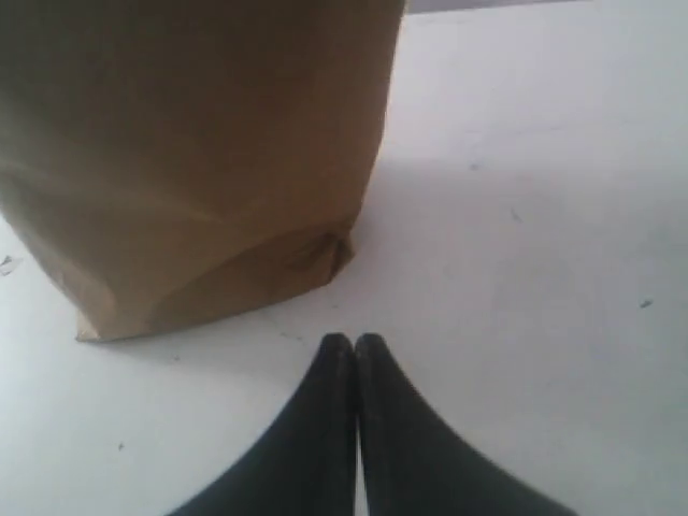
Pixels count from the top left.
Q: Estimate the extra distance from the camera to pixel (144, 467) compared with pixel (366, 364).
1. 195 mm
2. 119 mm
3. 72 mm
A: 1.
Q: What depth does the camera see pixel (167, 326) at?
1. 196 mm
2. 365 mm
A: 2.
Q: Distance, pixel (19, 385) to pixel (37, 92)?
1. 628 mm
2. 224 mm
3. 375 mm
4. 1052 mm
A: 2.
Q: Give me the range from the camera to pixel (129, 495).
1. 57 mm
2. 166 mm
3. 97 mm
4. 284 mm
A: 4.
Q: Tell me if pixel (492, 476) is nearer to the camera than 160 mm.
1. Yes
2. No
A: 1.
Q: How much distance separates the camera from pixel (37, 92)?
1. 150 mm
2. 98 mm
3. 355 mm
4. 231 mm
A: 4.
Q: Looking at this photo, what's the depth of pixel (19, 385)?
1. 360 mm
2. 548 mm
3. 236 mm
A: 1.
